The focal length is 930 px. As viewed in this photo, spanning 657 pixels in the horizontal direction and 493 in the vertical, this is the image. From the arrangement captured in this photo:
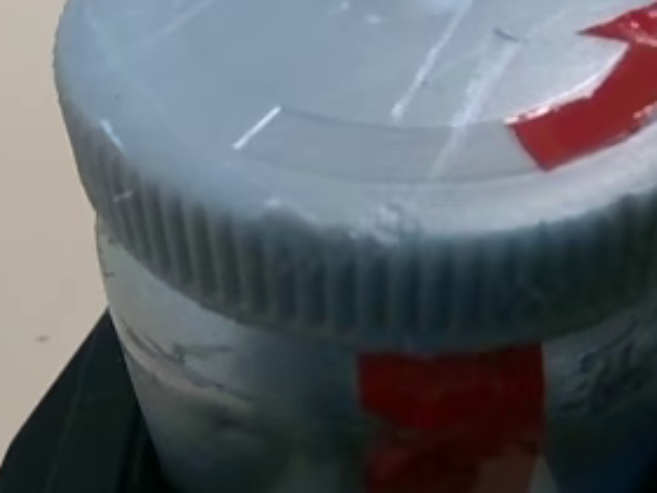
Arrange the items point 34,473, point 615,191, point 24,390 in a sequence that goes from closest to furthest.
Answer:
point 615,191 < point 34,473 < point 24,390

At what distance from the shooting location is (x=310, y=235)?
2.46 inches

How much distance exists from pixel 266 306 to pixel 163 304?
0.011m

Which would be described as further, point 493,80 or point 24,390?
point 24,390

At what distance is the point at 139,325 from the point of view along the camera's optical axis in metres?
0.078

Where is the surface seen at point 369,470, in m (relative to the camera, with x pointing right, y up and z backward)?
(0.003, -0.018, -0.074)

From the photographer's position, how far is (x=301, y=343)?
69 millimetres

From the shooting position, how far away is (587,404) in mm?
73

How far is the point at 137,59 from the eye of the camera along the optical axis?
0.236 ft

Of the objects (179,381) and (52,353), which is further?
(52,353)

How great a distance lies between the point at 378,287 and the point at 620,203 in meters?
0.017

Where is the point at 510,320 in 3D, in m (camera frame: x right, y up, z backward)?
(0.013, -0.005, -0.065)

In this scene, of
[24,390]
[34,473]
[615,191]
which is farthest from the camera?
[24,390]

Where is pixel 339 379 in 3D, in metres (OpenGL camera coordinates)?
(0.001, -0.010, -0.070)

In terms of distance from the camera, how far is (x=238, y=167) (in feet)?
0.213

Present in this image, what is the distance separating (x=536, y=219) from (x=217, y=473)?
0.039 m

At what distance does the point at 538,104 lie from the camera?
67 mm

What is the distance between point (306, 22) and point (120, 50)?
0.015 meters

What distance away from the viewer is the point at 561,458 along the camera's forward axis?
76 millimetres

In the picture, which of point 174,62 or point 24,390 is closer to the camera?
point 174,62

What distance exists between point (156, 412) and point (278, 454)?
0.014m

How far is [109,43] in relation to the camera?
7.3 centimetres
